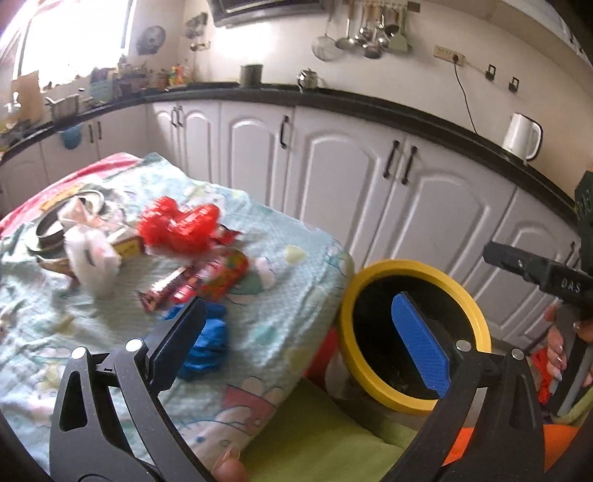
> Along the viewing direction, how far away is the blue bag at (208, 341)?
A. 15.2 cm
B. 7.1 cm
A
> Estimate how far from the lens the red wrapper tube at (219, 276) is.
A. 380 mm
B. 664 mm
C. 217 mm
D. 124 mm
C
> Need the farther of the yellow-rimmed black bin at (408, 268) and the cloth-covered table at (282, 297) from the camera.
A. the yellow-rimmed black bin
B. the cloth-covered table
A
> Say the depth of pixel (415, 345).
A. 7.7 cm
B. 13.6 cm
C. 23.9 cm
A
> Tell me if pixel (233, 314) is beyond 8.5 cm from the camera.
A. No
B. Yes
B
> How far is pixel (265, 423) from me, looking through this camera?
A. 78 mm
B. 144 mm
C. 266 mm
B
